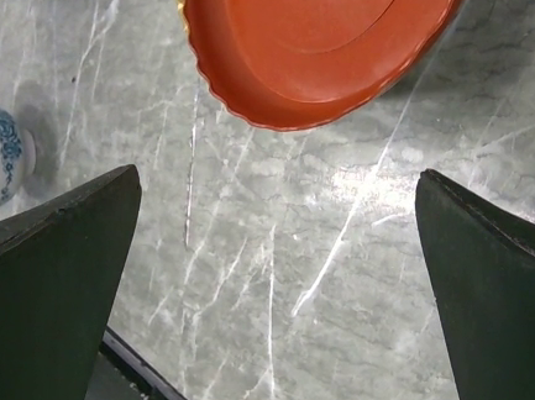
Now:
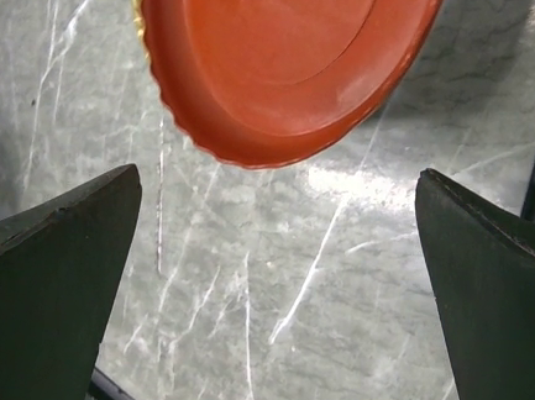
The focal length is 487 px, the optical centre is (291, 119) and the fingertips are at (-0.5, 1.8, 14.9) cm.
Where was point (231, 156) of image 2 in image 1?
[263, 120]
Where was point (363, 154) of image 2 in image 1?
[394, 126]
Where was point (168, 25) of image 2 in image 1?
out of view
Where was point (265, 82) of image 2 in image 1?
[299, 50]
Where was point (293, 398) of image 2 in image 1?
[313, 370]
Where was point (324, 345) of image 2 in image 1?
[346, 318]
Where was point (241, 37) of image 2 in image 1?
[278, 8]
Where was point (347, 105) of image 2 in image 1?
[381, 70]
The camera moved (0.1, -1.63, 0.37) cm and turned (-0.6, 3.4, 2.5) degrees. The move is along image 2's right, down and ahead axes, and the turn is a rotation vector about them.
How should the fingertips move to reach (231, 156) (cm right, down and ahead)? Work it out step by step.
Match in image 1: (263, 120)
Lens distortion: small
Corrected for the turn = (263, 120) rotated by (0.6, -3.4, -2.5) degrees = (234, 117)
Shift in y = 117 - 156 = -39 px
Pixels from centre = 117 - 119 = -2 px
Depth = (focal length * move down - pixels from centre * move ahead) / shift = (487 * (-1.63) - (-2) * 0.37) / (-39) = (-793.81 - (-0.74)) / (-39) = -793.07 / (-39) = 20.3 cm
Right of the camera = (x - centre x) * depth / focal length = (231 - 291) * 20.3 / 487 = -2.5 cm
Down from the camera = (y - centre y) * depth / focal length = (156 - 119) * 20.3 / 487 = 1.5 cm
Offset = (right, down, depth) - fingertips = (-2.5, 1.5, 20.3) - (-0.5, 1.8, 14.9) = (-2.0, -0.3, 5.4) cm
If I closed now, would that point be between the fingertips? no
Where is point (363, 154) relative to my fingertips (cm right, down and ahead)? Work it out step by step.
Match in image 1: (394, 126)
Lens distortion: small
Corrected for the turn = (394, 126) rotated by (0.6, -3.4, -2.5) degrees = (364, 117)
Shift in y = 117 - 154 = -37 px
Pixels from centre = 117 - 119 = -2 px
Depth = (focal length * move down - pixels from centre * move ahead) / shift = (487 * (-1.63) - (-2) * 0.37) / (-37) = (-793.81 - (-0.74)) / (-37) = -793.07 / (-37) = 21.4 cm
Right of the camera = (x - centre x) * depth / focal length = (363 - 291) * 21.4 / 487 = 3.2 cm
Down from the camera = (y - centre y) * depth / focal length = (154 - 119) * 21.4 / 487 = 1.5 cm
Offset = (right, down, depth) - fingertips = (3.2, 1.5, 21.4) - (-0.5, 1.8, 14.9) = (3.7, -0.3, 6.5) cm
If I closed now, would that point be between the fingertips? no
